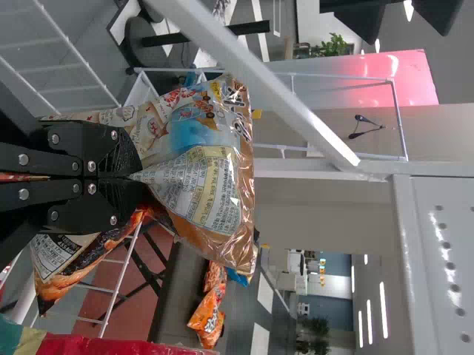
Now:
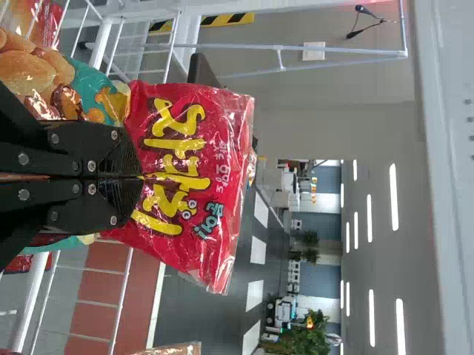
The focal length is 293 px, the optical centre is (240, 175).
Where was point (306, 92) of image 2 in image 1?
[309, 188]
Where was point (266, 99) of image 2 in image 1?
[270, 193]
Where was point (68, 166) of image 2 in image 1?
on the gripper
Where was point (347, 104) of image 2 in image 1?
[351, 203]
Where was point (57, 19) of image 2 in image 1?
hidden
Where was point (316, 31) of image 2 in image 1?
hidden
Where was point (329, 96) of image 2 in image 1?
[333, 194]
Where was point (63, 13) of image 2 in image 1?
hidden
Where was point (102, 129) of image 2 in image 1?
on the gripper
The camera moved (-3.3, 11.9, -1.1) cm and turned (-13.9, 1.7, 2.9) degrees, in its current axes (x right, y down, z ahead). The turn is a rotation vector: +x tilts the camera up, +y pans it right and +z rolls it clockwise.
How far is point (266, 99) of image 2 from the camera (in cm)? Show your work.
Same point in image 1: (270, 193)
Lens distortion: small
With the camera's turn undone = (270, 193) rotated by (13.9, -1.7, -2.9) degrees = (261, 120)
Parallax in y = 120 − 99 = 21 px
Pixels from centre = 120 − 175 = -55 px
Depth = (focal length × move down − pixels from centre × move ahead) / parallax = (293 × 11.9 − (-55) × (-1.1)) / 21 = (3486.7 − 60.5) / 21 = 3426.2 / 21 = 163.2 cm
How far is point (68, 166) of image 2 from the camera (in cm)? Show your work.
Same point in image 1: it moves with the camera, so can't triangulate
Estimated depth ≈ 11.6 cm
